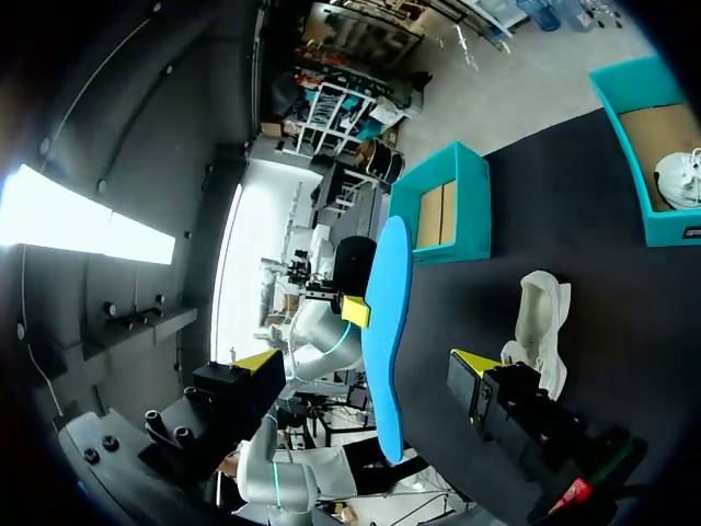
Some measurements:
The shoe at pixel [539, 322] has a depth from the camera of 0.3 m.
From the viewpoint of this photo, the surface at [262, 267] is 1.6 m away.
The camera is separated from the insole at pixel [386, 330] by 0.2 m.
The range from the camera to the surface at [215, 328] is 4.0 m.
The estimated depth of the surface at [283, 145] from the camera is 4.3 m.
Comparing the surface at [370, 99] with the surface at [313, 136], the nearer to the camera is the surface at [370, 99].
